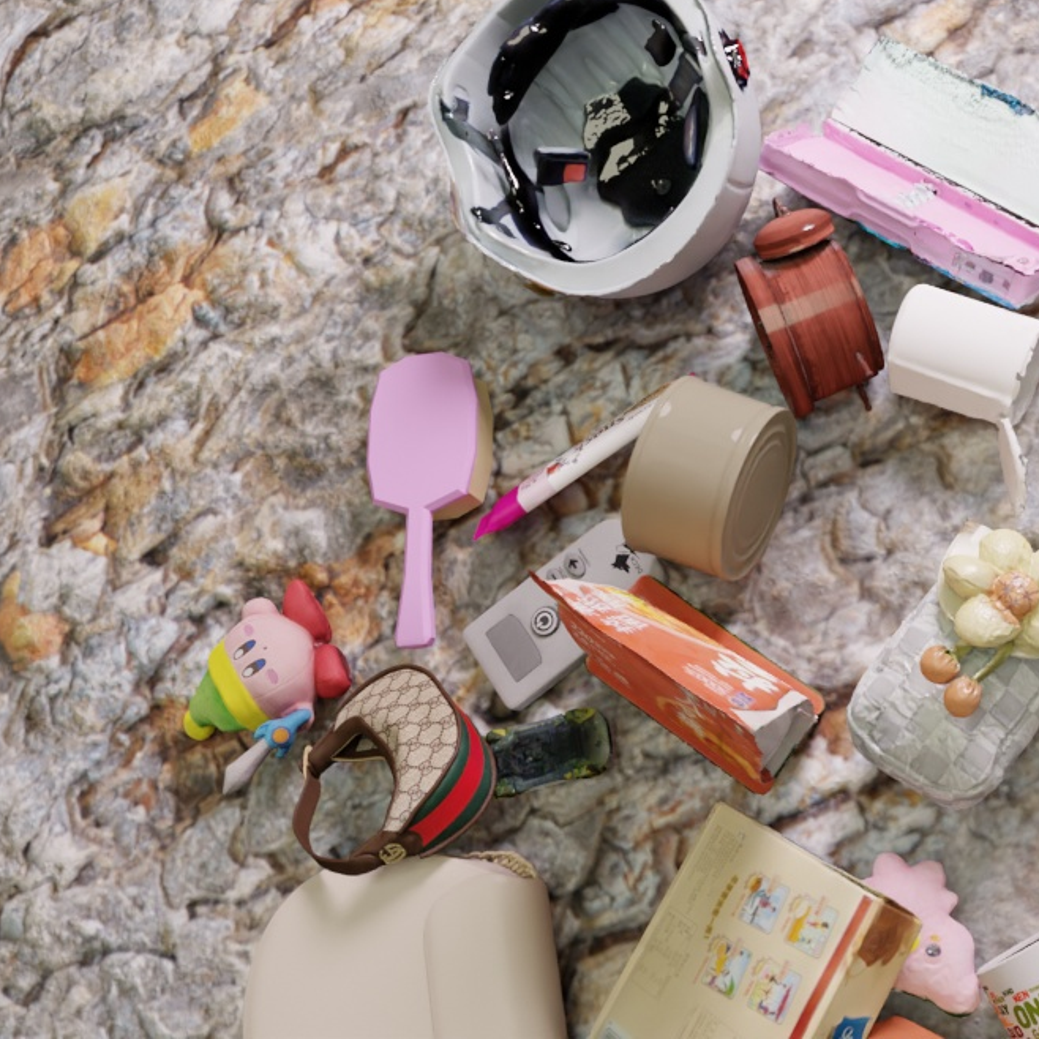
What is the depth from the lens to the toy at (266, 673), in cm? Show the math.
Edge pixels: (322, 606), (193, 740)
Real size parallel to the image plane ≈ 13.8 cm
Apparent size = √((322 - 193)² + (740 - 606)²) = 186 px
Focal length ≈ 1450 px
Distance from the camera = focal length × real size / apparent size = 1450 × 13.8 / 186 = 107.6 cm
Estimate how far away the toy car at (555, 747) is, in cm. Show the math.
Edge pixels: (494, 764), (611, 735)
Real size parallel to the image plane ≈ 8.4 cm
Apparent size = √((611 - 494)² + (764 - 735)²) = 121 px
Distance from the camera = focal length × real size / apparent size = 1450 × 8.4 / 121 = 100.7 cm
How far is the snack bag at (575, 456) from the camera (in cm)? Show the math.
Edge pixels: (476, 530), (652, 411)
Real size parallel to the image plane ≈ 15.6 cm
Apparent size = √((652 - 476)² + (530 - 411)²) = 212 px
Distance from the camera = focal length × real size / apparent size = 1450 × 15.6 / 212 = 106.7 cm
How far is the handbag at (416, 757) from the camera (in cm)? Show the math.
Edge pixels: (304, 851), (468, 716)
Real size parallel to the image plane ≈ 14.6 cm
Apparent size = √((468 - 304)² + (851 - 716)²) = 212 px
Distance from the camera = focal length × real size / apparent size = 1450 × 14.6 / 212 = 99.9 cm
